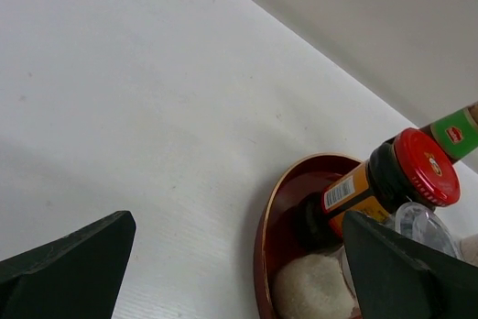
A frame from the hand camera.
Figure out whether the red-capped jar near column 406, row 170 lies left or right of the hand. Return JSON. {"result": "right"}
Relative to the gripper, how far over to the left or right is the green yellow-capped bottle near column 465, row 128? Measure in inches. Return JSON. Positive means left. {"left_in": -7.5}
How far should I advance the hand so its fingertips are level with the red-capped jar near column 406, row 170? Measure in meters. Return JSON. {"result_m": 0.084}
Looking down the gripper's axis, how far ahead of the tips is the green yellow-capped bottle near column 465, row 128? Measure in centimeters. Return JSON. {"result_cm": 14.2}
